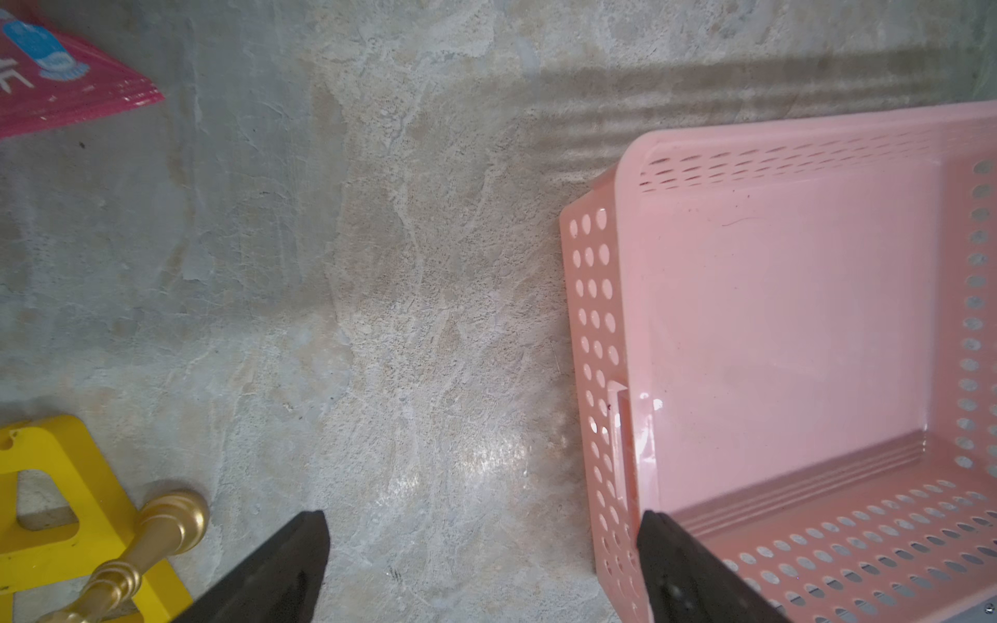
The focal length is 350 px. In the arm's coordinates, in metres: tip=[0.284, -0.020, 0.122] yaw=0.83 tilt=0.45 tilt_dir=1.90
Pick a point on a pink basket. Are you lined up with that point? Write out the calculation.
Pink basket: at (780, 262)
Spot straight below the gripper: (441, 401)
Gap right in the picture ~ 0.235 m
Gap up in the picture ~ 0.079 m
Picture right, in the arm's axes = (cos(yaw), sin(yaw)) = (cos(0.83), sin(0.83)) = (0.675, 0.738)
Picture up, in the arm's axes = (-sin(yaw), cos(yaw)) = (-0.738, 0.675)
Move = gap right * picture right + gap up * picture up = 0.235 * (0.675, 0.738) + 0.079 * (-0.738, 0.675) = (0.100, 0.227) m
Target = tip + move = (0.284, -0.020) + (0.100, 0.227) = (0.384, 0.207) m
Distance to move = sqrt(0.100**2 + 0.227**2) = 0.248 m
Lined up (within 0.02 m)? 0.248 >= 0.02, so no
